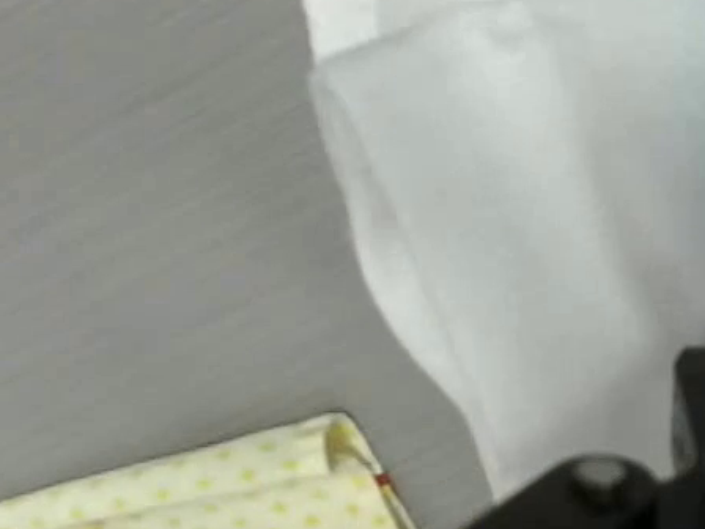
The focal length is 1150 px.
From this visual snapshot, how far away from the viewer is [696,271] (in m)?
0.158

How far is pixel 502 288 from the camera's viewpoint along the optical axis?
0.170 m

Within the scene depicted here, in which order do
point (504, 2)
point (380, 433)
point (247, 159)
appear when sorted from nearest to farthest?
point (504, 2) < point (247, 159) < point (380, 433)

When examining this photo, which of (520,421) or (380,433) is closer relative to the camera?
(520,421)

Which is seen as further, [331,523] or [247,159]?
[331,523]

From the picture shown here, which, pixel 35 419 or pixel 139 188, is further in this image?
pixel 35 419

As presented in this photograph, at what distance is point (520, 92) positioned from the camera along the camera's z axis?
162 mm

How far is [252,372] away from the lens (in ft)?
1.506

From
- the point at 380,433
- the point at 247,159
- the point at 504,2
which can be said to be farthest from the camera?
the point at 380,433

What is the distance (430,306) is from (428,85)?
3.4 centimetres

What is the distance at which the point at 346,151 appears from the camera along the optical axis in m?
0.176

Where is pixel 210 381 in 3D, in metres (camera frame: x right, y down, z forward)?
(-0.053, 0.045, 0.464)

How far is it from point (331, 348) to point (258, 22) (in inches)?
5.03

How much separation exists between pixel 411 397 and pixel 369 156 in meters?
0.293

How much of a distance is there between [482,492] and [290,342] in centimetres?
10.3

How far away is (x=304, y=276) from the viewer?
43.7cm

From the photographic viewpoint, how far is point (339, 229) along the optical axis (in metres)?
0.426

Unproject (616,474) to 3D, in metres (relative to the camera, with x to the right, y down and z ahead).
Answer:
(0.027, 0.022, 0.115)

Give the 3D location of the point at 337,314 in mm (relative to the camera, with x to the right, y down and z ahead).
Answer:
(-5, 19, 442)

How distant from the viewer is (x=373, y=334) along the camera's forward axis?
44.4 centimetres

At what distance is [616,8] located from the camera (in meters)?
0.156

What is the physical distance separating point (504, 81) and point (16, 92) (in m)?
0.287

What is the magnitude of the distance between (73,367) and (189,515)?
0.246ft
